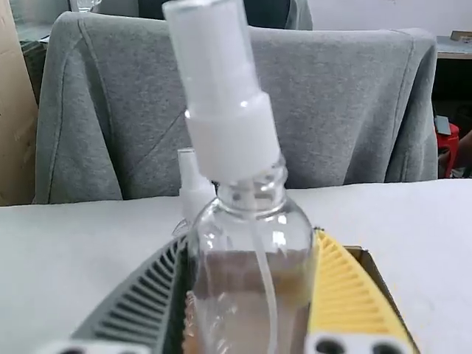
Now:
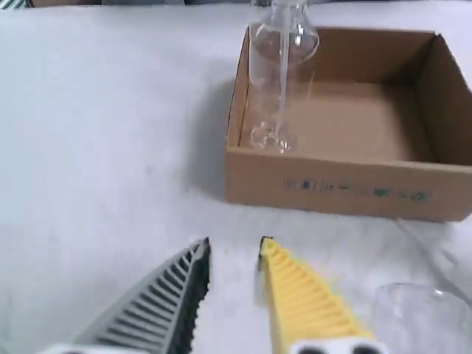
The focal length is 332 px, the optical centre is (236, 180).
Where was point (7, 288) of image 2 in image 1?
out of view
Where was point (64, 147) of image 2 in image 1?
out of view
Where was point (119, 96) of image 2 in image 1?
[33, 335]
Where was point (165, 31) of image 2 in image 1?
[101, 240]
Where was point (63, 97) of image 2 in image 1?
out of view
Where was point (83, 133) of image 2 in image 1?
out of view
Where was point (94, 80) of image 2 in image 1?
[9, 312]
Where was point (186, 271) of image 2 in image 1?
on the gripper
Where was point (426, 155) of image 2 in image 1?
out of view
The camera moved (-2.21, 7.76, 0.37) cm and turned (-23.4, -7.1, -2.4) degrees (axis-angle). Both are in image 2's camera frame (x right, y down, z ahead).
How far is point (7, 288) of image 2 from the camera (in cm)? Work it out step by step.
Match in image 1: out of view, so can't triangulate
Estimated depth ≈ 19.9 cm
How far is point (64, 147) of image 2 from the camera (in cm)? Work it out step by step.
Match in image 1: out of view, so can't triangulate
Estimated depth ≈ 26.9 cm
